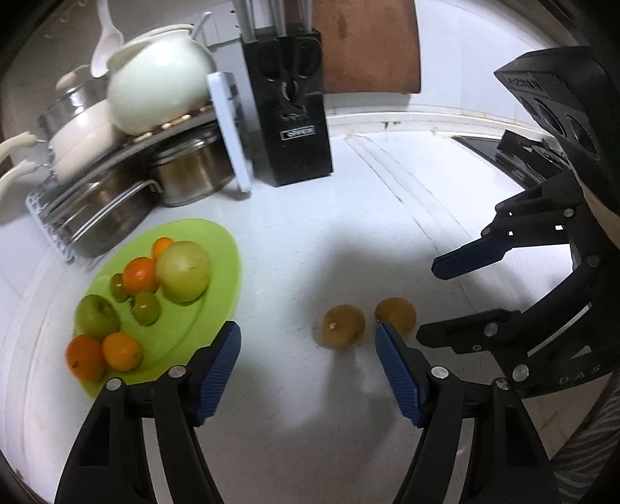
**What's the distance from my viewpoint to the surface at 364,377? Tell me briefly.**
It's 13.6 cm away.

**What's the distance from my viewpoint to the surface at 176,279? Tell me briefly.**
It's 16.3 cm away.

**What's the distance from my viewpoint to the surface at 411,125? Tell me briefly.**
It's 43.2 cm away.

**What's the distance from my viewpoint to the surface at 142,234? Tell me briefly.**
It's 25.4 cm away.

